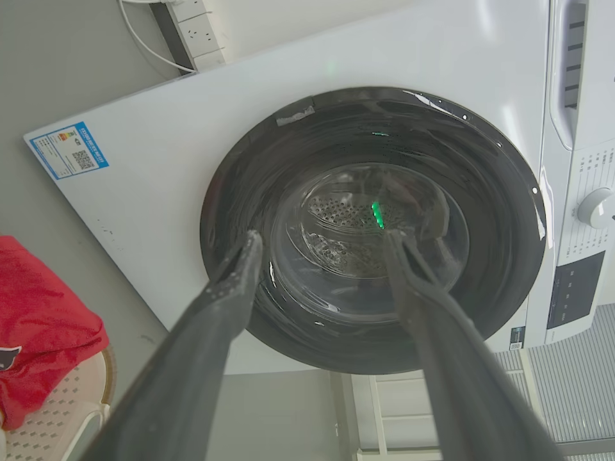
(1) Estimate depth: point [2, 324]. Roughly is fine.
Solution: 363 mm
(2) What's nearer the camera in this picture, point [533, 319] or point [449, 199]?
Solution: point [449, 199]
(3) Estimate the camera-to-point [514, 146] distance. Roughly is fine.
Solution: 350 mm
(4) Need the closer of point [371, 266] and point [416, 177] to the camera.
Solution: point [416, 177]
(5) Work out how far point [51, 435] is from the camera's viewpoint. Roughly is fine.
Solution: 387 mm
